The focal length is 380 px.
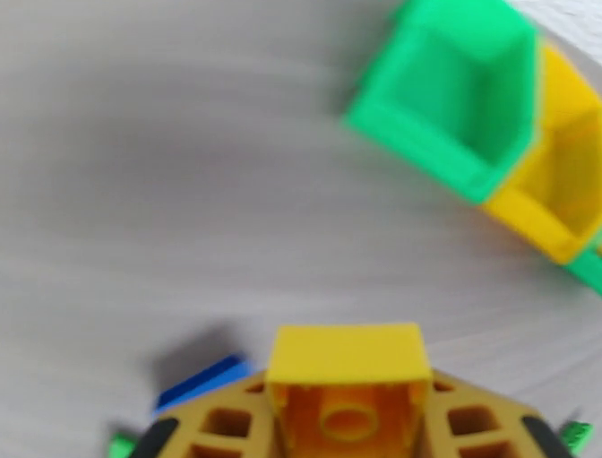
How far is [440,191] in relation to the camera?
11.05 inches

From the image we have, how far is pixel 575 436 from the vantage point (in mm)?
268

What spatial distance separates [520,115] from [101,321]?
0.321 m

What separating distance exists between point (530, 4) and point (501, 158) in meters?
0.366

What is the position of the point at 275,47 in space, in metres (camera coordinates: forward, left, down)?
(0.257, 0.022, -0.134)

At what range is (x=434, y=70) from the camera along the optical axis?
0.975 ft

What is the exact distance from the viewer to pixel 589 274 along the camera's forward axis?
0.279 metres

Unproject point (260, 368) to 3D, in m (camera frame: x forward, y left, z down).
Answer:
(0.221, 0.027, 0.087)

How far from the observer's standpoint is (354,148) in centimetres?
26.3

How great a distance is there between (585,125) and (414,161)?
23.5 centimetres

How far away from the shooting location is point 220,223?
227 millimetres

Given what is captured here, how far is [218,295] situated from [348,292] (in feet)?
0.281

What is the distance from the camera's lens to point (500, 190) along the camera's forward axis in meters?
0.245

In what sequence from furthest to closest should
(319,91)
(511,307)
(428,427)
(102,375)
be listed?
1. (511,307)
2. (319,91)
3. (102,375)
4. (428,427)

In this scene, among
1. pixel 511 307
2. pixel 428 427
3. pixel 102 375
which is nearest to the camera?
pixel 428 427

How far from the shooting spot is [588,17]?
0.374m

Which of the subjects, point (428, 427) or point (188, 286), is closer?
point (428, 427)

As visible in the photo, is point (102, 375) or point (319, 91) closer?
point (102, 375)

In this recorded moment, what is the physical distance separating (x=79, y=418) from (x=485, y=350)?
0.311 meters

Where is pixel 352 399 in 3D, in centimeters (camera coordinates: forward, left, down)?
(6.6, -0.9, 3.3)

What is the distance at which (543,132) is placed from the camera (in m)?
0.337

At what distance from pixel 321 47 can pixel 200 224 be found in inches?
6.50

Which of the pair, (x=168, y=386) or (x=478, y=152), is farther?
(x=478, y=152)
